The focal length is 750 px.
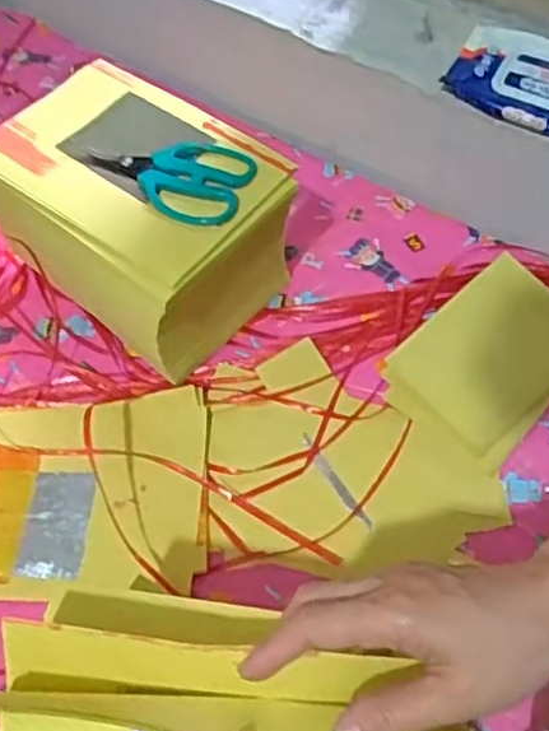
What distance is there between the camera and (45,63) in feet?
3.07

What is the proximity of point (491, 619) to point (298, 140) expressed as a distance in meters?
0.64

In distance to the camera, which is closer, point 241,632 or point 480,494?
point 241,632

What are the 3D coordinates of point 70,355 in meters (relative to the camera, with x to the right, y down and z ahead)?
(-0.192, -0.009, 0.720)

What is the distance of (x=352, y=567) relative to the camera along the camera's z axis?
60.4cm

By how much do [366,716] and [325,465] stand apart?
31.6cm

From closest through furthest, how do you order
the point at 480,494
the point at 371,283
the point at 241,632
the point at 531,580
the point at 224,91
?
the point at 531,580
the point at 241,632
the point at 480,494
the point at 371,283
the point at 224,91

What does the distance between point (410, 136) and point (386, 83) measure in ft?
0.20

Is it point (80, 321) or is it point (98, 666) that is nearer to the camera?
point (98, 666)

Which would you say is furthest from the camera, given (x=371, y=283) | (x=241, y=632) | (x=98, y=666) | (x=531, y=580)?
(x=371, y=283)

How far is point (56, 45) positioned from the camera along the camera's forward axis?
1.00 metres

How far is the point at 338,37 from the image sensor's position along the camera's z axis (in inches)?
29.06

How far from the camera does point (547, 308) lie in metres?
0.66

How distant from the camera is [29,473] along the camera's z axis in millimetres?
657

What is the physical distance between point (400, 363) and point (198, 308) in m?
0.18

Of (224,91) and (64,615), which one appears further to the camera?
(224,91)

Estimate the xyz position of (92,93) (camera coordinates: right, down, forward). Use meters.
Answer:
(-0.163, -0.244, 0.673)

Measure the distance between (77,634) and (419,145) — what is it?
56.2cm

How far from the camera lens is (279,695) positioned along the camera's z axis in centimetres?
38.7

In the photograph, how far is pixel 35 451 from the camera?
2.171ft

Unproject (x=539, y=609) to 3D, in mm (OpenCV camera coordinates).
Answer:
(116, 107, 331)

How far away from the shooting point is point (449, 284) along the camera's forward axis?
71.6 cm

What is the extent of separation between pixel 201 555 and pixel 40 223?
0.989ft
